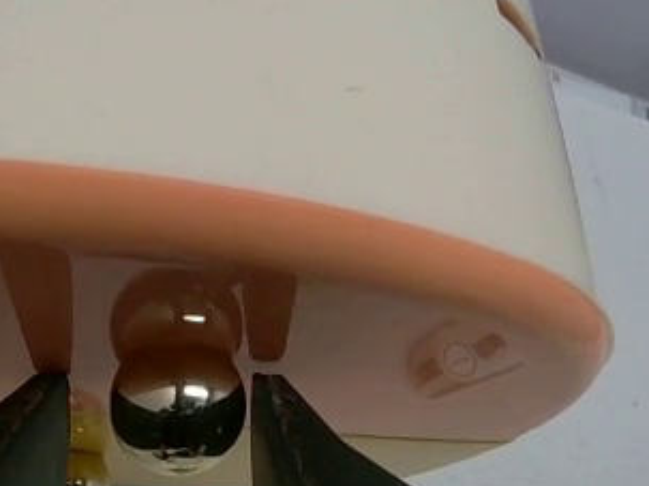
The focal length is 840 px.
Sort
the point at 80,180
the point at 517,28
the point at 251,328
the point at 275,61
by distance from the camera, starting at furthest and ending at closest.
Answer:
the point at 517,28, the point at 251,328, the point at 275,61, the point at 80,180

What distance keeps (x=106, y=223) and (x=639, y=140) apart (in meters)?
0.575

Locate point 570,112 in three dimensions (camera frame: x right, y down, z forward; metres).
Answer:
(0.160, -0.085, 0.595)

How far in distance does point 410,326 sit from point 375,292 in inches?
0.71

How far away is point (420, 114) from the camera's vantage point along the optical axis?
131 mm

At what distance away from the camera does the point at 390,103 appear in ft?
0.419

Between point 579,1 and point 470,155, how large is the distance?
1.555ft

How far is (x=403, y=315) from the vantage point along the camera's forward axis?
13.9 centimetres

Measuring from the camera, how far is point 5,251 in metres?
0.106

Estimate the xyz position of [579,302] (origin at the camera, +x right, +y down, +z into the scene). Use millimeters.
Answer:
(42, 10, 148)

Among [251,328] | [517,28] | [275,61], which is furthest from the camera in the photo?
[517,28]

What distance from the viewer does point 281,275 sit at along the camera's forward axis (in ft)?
0.394

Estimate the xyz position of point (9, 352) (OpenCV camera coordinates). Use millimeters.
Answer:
(-55, 19, 141)

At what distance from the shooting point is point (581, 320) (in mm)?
151

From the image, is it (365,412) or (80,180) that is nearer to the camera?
(80,180)

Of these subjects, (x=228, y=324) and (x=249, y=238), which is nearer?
(x=249, y=238)

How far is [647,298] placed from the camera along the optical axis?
559 mm

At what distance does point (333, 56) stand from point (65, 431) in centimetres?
7.3

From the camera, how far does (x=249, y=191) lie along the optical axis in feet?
0.352

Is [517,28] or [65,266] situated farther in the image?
[517,28]

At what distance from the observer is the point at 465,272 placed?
0.420 feet

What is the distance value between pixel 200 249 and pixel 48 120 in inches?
1.01

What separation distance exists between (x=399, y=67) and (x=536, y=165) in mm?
33
